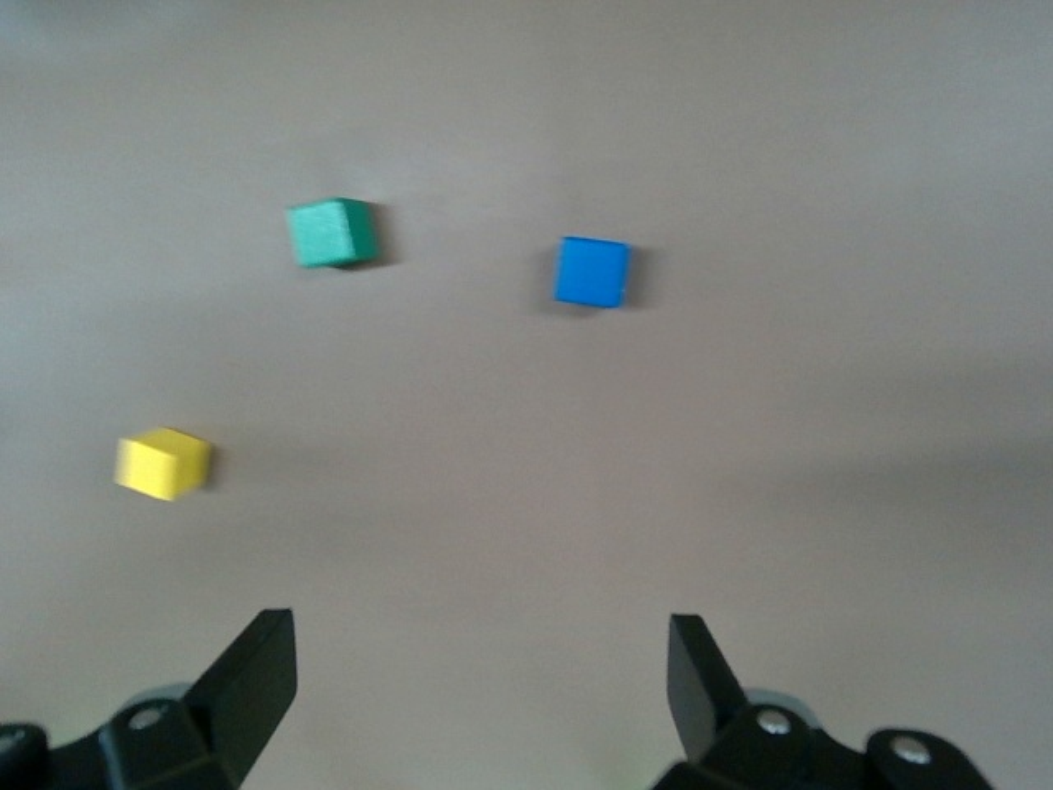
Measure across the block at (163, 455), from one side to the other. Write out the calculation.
True span ~ 7.1 cm
Edge pixels: (158, 497), (167, 428)
Apparent span = sqrt((167 - 158)**2 + (497 - 428)**2) = 70 px
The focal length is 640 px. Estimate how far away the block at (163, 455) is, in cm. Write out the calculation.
Depth = focal length * true span / apparent span = 640 * 7.1 / 70 = 64.9 cm
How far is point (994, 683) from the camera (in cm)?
54.3
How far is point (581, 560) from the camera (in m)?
0.59
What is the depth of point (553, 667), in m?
0.62
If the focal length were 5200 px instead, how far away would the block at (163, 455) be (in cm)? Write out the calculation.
Depth = focal length * true span / apparent span = 5200 * 7.1 / 70 = 527.4 cm
